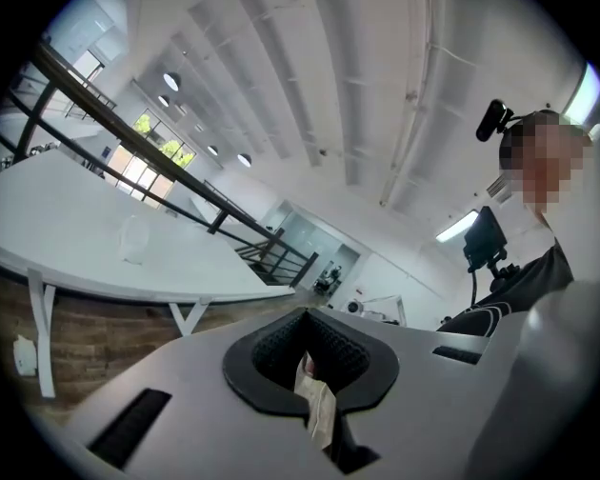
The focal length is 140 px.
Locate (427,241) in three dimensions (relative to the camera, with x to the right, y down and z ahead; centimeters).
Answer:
(455.9, 6.2, 417.8)

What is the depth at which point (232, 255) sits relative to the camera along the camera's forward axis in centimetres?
121.3

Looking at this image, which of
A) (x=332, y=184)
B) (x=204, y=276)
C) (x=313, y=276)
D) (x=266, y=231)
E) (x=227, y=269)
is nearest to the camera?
(x=204, y=276)

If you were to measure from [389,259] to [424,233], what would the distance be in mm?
1714

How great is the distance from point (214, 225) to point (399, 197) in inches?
203.09

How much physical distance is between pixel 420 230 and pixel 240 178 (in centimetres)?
930.0

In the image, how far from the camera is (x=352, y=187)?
221.51 inches

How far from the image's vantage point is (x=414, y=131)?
1.932 meters

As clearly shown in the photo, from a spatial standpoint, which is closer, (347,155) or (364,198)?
(347,155)

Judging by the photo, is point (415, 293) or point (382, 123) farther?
point (415, 293)

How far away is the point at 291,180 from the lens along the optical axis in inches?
263.84

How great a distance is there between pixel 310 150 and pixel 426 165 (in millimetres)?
4335

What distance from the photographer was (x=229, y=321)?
1841 mm

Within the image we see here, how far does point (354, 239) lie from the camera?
5.058 m

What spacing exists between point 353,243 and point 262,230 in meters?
6.085

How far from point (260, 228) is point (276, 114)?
5362 mm

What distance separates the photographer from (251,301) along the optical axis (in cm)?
282.2

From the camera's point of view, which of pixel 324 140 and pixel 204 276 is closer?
pixel 204 276

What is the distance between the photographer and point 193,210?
816.5 cm

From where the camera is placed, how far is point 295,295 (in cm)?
531.5

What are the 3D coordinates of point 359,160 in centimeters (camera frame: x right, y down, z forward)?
(200.6, -269.5, 429.9)

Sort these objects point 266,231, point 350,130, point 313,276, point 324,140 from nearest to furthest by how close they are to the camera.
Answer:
point 266,231 < point 350,130 < point 324,140 < point 313,276

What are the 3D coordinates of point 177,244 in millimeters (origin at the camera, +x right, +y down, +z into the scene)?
(-699, 26, 683)
